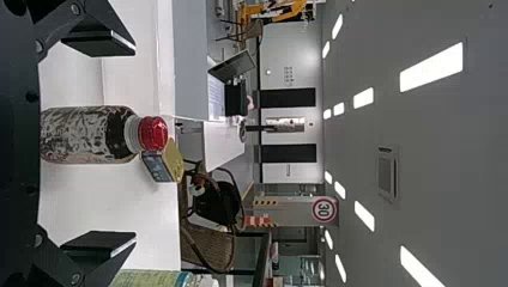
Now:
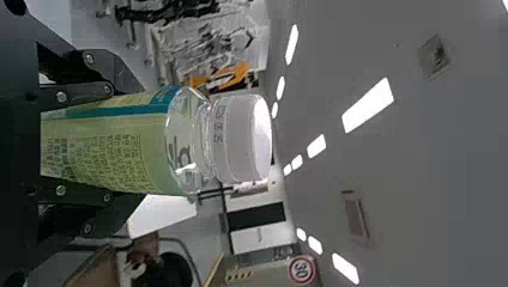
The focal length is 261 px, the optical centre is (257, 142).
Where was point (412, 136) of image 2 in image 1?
[471, 112]
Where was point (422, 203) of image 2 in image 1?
[458, 178]
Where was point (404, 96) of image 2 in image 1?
[477, 66]
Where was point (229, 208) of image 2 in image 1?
[264, 141]
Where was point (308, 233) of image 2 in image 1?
[335, 178]
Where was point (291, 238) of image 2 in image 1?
[318, 179]
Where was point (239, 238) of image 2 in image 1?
[269, 170]
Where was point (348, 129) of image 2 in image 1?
[403, 88]
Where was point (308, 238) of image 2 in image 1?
[334, 182]
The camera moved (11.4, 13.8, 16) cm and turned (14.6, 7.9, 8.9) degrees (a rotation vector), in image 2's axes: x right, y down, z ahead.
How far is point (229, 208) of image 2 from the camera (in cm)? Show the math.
In image 1: (264, 141)
Lens distortion: small
Without the rotation = (264, 141) rotated by (-14.6, -7.9, -8.9) degrees = (233, 211)
Shift in x = 233 − 229 = 4 px, too small to triangulate
Estimated depth ≈ 792.7 cm
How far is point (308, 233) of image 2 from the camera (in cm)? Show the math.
In image 1: (335, 178)
Lens distortion: small
Without the rotation = (335, 178) rotated by (-14.6, -7.9, -8.9) degrees = (311, 237)
Shift in y = 237 − 233 = 4 px, too small to triangulate
Estimated depth ≈ 672.6 cm
